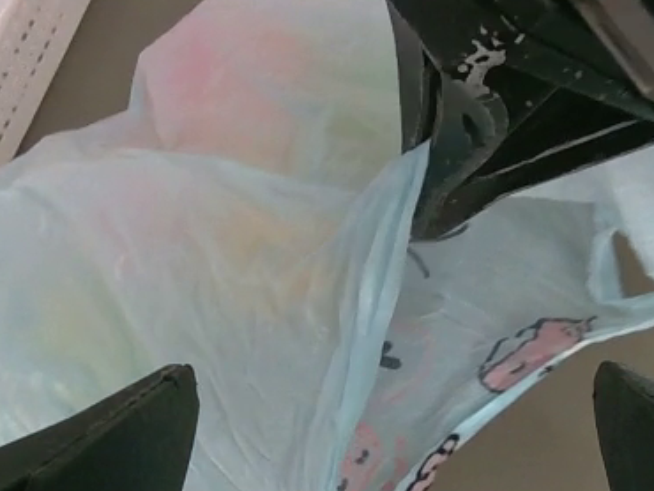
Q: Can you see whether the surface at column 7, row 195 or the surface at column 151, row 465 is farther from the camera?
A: It would be the surface at column 7, row 195.
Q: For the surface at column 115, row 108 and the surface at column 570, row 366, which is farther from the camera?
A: Probably the surface at column 115, row 108.
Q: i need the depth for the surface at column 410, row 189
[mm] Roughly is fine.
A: 179 millimetres.
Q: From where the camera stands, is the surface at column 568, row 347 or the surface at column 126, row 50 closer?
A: Going with the surface at column 568, row 347.
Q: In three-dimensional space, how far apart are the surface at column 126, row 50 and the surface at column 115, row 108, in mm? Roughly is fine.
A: Just about 39 millimetres.
